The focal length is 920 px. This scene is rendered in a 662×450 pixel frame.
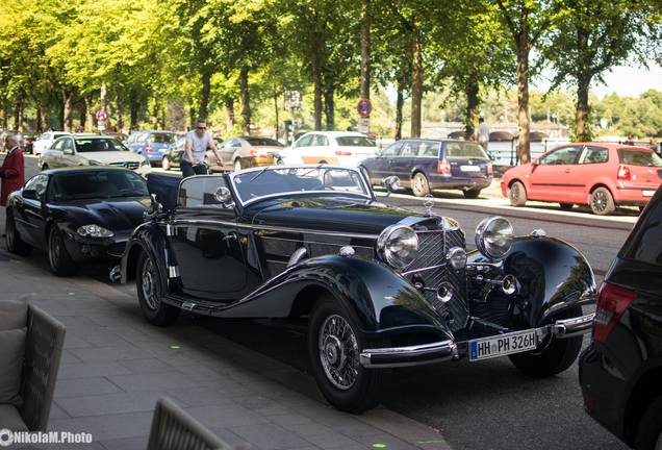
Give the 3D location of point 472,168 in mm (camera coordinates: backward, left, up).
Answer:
(-26281, -4050, 1629)

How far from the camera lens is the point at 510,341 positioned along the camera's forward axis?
6.25m

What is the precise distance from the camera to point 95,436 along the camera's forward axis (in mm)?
5148

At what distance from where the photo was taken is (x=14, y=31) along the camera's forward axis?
71.0 m

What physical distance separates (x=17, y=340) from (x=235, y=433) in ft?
4.98

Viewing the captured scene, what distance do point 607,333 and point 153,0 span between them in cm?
5003

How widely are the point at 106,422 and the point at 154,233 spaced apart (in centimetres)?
364

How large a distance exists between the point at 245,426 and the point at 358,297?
1.08 metres

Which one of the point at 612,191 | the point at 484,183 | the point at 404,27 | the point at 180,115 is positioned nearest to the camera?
the point at 612,191

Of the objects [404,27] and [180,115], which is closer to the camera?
[404,27]

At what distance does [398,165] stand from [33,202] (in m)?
16.0

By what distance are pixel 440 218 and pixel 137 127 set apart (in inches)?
2546

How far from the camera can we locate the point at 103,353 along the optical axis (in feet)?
24.2

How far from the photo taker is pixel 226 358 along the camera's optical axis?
24.8 ft

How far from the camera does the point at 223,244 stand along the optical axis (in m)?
7.95

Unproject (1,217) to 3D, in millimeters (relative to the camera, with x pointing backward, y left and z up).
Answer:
(-18922, 6811, 161)

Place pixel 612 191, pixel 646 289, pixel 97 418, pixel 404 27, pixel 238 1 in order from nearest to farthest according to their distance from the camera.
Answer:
pixel 646 289 → pixel 97 418 → pixel 612 191 → pixel 404 27 → pixel 238 1

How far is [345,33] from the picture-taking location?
137ft

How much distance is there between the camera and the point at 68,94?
7625cm

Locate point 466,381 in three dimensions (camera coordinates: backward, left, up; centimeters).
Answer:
(-692, -103, -118)

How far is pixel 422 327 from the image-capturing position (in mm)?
5809

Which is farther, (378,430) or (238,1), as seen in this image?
(238,1)
